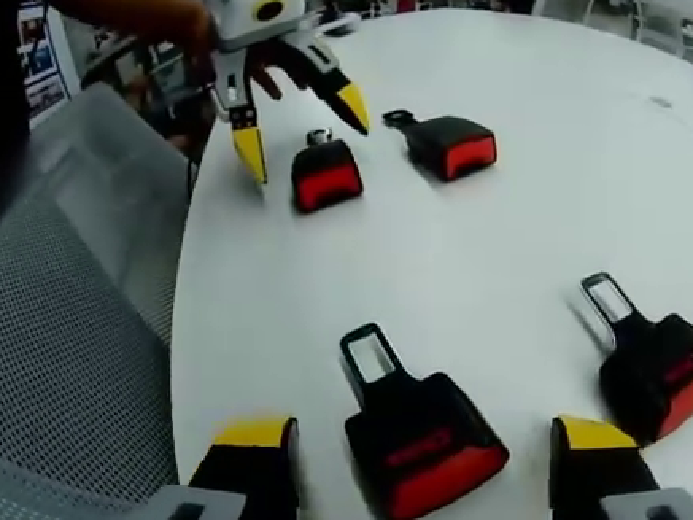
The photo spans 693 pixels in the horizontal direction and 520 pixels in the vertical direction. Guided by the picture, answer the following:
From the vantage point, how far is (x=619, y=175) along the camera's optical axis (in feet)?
0.635

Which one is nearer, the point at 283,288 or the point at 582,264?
the point at 582,264

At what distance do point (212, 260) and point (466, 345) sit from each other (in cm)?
19.6

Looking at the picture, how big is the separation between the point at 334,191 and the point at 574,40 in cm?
81.7

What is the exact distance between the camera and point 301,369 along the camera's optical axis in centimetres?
16.0

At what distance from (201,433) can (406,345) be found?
117 mm

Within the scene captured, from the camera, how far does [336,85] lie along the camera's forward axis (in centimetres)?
25.9

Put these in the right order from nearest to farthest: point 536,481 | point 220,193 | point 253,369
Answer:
1. point 536,481
2. point 253,369
3. point 220,193

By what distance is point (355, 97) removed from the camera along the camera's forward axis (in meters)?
0.266

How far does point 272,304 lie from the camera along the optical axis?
197 millimetres

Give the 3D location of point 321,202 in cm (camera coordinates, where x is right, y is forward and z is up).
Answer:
(-1.9, 24.8, 4.2)

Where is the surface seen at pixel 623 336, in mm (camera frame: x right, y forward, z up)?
(113, 102, -31)

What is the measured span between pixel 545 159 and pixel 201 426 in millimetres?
300

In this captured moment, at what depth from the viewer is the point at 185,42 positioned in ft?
0.862

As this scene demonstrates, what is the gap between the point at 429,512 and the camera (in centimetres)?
9.1

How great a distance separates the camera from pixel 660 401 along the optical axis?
0.072m

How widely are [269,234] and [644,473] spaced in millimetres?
252

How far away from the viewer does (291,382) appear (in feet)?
0.513

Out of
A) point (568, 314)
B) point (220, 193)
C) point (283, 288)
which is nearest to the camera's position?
point (568, 314)

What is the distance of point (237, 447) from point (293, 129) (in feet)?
1.260

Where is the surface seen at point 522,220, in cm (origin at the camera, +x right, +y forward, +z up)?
(10.8, 18.8, 2.6)

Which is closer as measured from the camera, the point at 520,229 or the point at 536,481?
the point at 536,481
